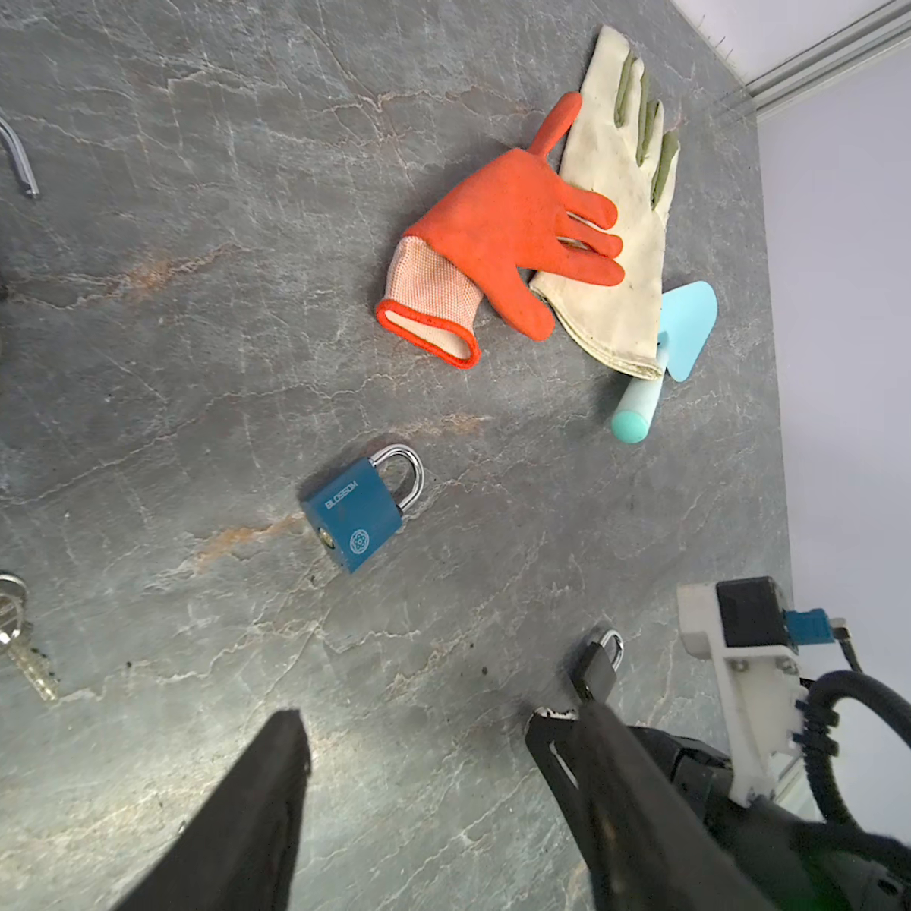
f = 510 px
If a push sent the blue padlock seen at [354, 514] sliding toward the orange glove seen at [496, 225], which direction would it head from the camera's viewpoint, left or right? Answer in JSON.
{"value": "right"}
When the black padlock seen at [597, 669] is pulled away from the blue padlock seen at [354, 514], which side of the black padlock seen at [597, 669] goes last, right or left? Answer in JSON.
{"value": "left"}
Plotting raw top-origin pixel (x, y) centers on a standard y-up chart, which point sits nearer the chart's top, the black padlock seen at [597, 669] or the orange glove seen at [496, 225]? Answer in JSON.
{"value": "the black padlock"}
